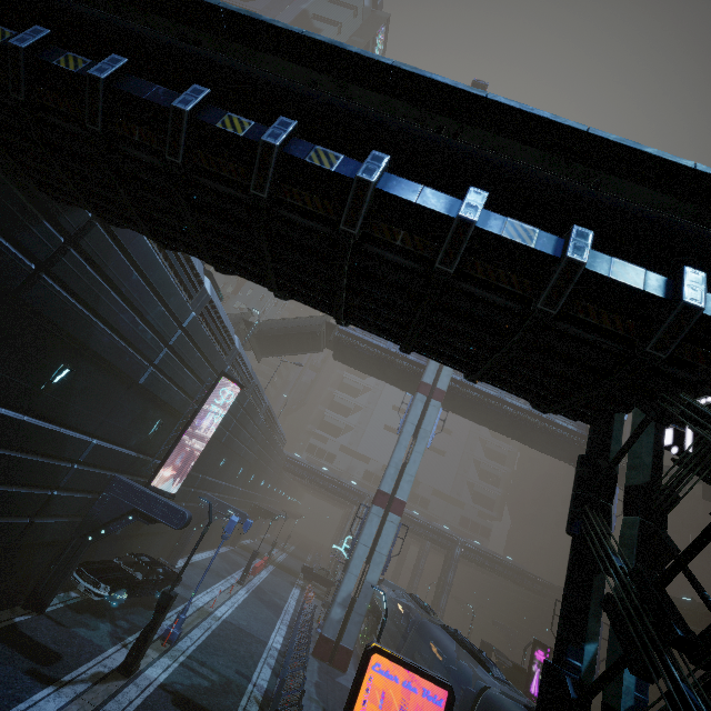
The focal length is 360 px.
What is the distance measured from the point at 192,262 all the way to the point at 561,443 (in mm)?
30598

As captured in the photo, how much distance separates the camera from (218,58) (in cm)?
495

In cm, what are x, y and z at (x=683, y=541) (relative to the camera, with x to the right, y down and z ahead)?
(4747, 2691, 5141)

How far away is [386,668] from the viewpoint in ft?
60.8

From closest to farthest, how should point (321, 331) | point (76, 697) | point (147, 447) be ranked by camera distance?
1. point (76, 697)
2. point (147, 447)
3. point (321, 331)

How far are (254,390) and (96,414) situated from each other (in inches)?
608

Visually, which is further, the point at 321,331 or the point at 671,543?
the point at 321,331

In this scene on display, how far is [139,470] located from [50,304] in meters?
9.90

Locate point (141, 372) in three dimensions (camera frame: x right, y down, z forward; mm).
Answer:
(-8163, 657, 13570)

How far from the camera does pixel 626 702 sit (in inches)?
180

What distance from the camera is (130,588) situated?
14.8m

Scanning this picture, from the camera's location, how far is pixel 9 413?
9.34m

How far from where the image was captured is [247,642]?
18.6 metres

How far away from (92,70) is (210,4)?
1830mm

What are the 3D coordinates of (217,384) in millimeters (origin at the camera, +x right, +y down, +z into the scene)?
(-7417, 1579, 19062)

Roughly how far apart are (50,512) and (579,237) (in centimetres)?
1672

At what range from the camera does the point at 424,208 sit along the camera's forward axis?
175 inches

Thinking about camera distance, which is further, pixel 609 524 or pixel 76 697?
pixel 76 697

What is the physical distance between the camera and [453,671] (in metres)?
13.5

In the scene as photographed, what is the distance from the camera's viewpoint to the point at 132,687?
11539 millimetres

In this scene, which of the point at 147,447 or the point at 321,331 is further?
the point at 321,331

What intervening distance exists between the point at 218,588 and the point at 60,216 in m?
25.3

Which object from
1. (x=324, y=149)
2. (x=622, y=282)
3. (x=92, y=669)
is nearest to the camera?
(x=622, y=282)
